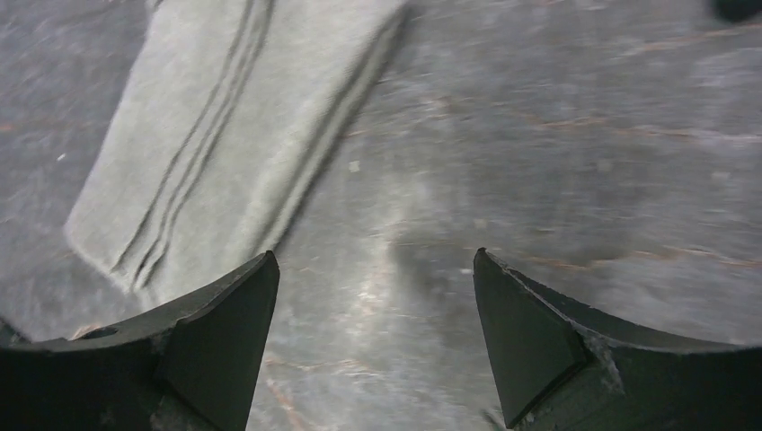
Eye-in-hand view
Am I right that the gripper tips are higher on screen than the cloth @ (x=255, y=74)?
no
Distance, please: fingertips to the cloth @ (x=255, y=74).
approx. 14.7 cm
